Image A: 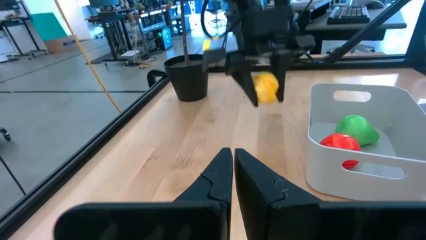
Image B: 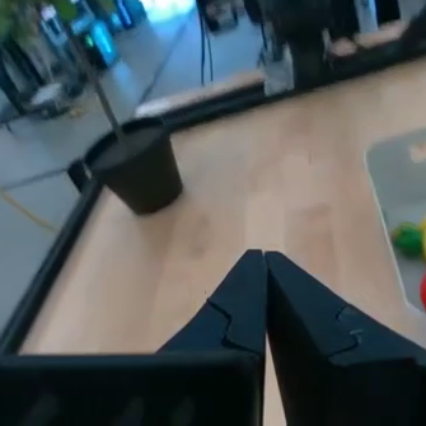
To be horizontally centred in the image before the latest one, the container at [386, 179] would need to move left.
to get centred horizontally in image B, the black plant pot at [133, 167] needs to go right.
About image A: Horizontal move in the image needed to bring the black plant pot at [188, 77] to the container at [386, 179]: right.
